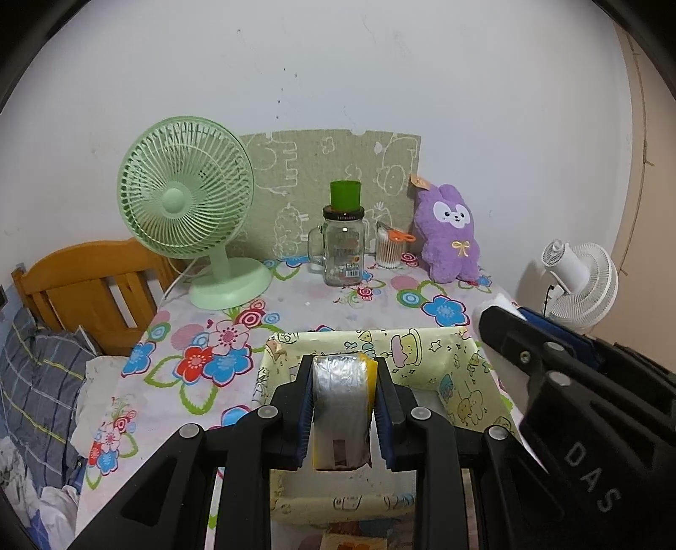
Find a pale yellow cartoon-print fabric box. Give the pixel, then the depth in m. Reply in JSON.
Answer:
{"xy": [461, 372], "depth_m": 0.229}

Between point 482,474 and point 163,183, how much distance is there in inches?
15.36

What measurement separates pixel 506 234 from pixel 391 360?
2.033ft

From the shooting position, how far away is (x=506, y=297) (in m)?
0.46

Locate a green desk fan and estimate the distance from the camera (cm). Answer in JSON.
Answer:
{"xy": [190, 211], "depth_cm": 28.8}

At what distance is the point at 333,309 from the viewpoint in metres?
0.43

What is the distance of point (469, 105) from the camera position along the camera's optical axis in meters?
0.42

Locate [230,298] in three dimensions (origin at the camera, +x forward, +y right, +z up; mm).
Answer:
(430, -194, -4)

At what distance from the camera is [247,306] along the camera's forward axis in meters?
0.44

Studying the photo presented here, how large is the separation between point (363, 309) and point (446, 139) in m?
0.43

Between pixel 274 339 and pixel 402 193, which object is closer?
pixel 274 339

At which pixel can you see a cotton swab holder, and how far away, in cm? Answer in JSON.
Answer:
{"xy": [391, 249], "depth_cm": 52.3}

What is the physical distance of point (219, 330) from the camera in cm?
37.9

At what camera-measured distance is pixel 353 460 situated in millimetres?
96

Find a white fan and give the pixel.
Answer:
(579, 287)

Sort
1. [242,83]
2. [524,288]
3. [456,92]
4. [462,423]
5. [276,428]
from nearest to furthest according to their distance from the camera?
[276,428]
[462,423]
[242,83]
[456,92]
[524,288]

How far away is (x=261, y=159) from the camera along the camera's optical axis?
46.3 centimetres

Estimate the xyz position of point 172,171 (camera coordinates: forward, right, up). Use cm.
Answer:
(25.2, -21.4, 15.8)

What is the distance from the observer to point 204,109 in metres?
0.37

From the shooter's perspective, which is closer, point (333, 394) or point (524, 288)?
point (333, 394)

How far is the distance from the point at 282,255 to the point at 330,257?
0.608 feet

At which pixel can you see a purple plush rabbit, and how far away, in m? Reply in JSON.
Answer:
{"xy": [450, 234], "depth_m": 0.475}
